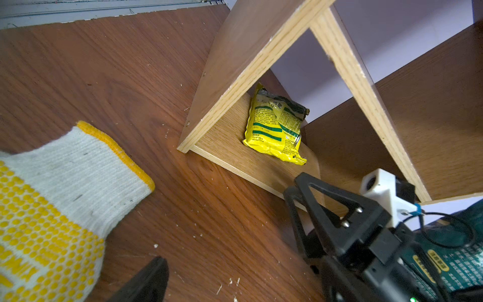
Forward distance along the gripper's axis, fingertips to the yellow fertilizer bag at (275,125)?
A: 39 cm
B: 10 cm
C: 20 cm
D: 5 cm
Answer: C
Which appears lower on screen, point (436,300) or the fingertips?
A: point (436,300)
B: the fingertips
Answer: A
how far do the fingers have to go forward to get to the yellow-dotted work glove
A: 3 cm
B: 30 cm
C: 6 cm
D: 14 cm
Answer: A
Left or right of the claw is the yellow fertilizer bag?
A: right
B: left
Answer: A
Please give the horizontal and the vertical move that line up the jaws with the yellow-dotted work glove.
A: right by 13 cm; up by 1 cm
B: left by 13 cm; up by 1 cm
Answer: B
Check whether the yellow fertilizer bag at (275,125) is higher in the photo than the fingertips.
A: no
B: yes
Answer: B
